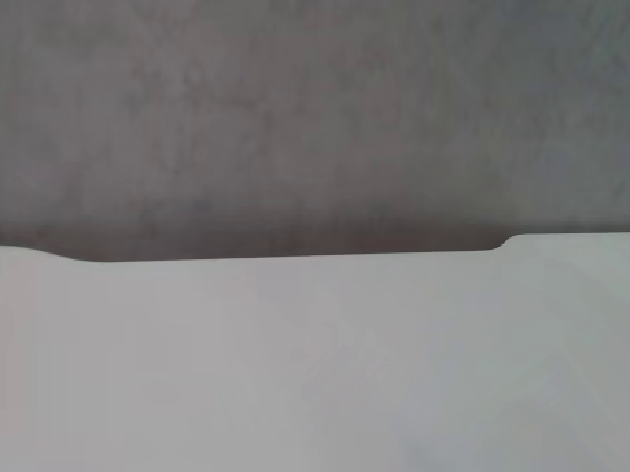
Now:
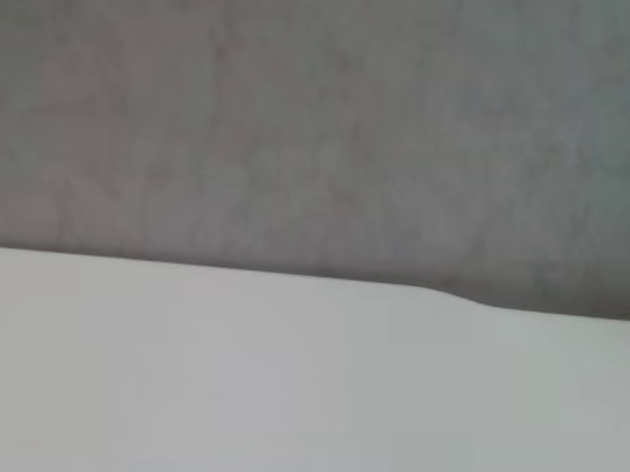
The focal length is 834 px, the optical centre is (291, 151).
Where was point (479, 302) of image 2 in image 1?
[80, 248]
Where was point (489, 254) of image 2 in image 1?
[87, 197]
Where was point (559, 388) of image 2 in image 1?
[144, 373]
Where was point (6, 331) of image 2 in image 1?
out of view
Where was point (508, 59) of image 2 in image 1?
out of view
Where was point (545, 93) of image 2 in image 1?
[142, 18]
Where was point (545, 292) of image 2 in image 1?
[152, 230]
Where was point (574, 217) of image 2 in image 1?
[180, 150]
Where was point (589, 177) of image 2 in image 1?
[195, 108]
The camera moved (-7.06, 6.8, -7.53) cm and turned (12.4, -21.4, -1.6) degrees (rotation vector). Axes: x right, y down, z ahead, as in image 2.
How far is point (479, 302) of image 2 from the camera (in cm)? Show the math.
Match in image 1: (80, 248)
Lens distortion: small
Without the rotation = (80, 248) rotated by (-12.4, 21.4, 1.6) degrees = (390, 434)
Parallax in y = 434 - 302 = 132 px
Pixels from centre = 434 - 151 = 283 px
Depth = (focal length * move down - pixels from centre * move ahead) / parallax = (834 * 6.8 - 283 * (-7.53)) / 132 = (5671.2 - (-2130.99)) / 132 = 7802.19 / 132 = 59.1 cm
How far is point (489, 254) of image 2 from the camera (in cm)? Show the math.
Match in image 1: (87, 197)
Lens distortion: small
Without the rotation = (87, 197) rotated by (-12.4, 21.4, 1.6) degrees = (399, 381)
Parallax in y = 381 - 254 = 127 px
Pixels from centre = 381 - 151 = 230 px
Depth = (focal length * move down - pixels from centre * move ahead) / parallax = (834 * 6.8 - 230 * (-7.53)) / 127 = (5671.2 - (-1731.9)) / 127 = 7403.1 / 127 = 58.3 cm
